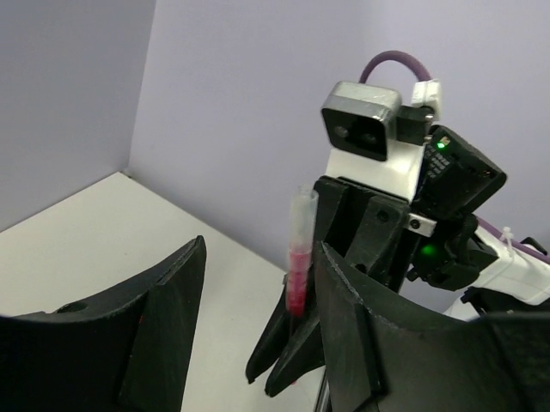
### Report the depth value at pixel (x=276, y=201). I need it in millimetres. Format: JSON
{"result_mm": 845}

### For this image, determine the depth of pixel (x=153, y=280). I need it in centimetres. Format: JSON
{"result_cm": 9.6}

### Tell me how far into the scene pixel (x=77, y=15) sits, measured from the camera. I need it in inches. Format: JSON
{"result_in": 22.3}

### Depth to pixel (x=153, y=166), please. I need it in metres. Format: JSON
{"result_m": 0.925}

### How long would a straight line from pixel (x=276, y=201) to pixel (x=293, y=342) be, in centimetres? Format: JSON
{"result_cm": 67.2}

